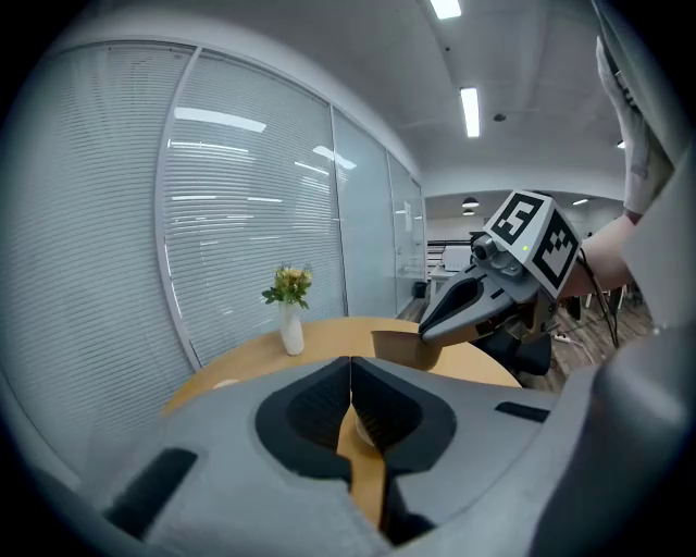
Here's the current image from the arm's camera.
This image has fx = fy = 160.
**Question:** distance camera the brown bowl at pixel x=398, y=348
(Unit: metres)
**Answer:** 0.183

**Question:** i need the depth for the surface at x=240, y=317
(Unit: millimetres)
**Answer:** 712

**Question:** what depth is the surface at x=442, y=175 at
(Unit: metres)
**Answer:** 2.970

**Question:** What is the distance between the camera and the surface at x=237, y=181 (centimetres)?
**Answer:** 63.7

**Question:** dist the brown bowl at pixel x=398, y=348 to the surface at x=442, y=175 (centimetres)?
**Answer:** 416.9

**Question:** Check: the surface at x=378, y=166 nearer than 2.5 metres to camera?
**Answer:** Yes.

